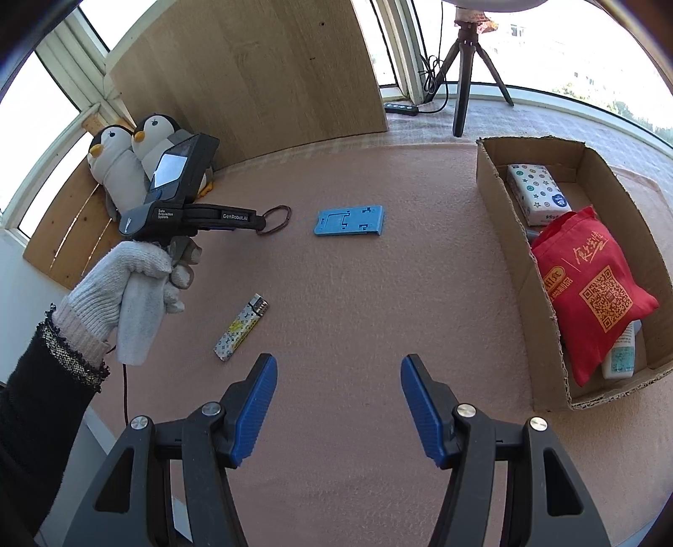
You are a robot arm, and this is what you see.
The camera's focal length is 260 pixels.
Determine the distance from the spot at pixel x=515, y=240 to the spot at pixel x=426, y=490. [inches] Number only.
8.3
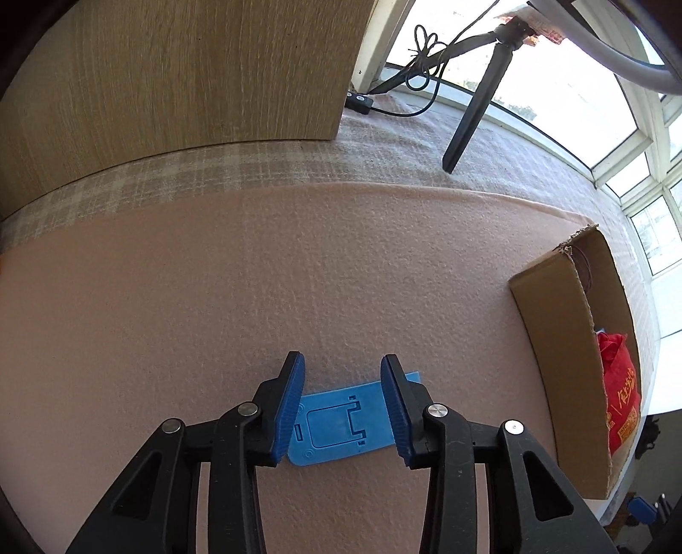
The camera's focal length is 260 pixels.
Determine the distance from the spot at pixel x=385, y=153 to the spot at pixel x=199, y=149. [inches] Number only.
6.1
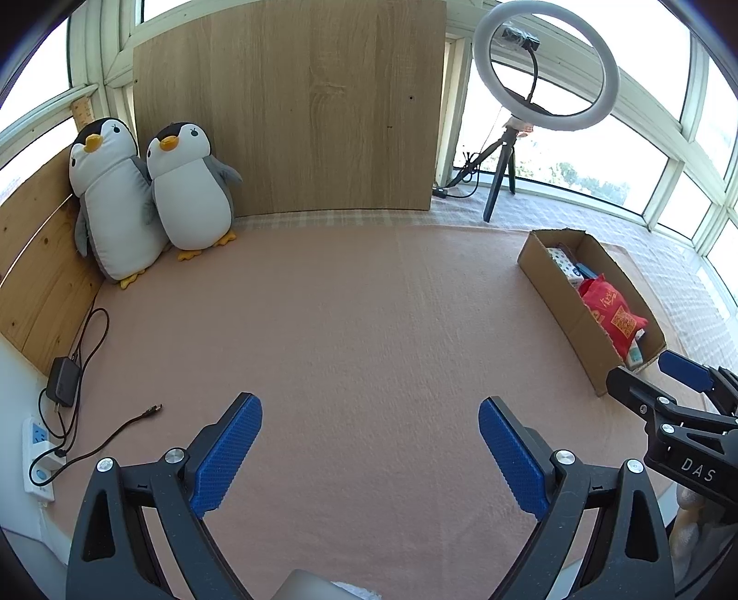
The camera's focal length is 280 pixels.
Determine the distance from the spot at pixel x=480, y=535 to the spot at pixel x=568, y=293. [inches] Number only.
12.1
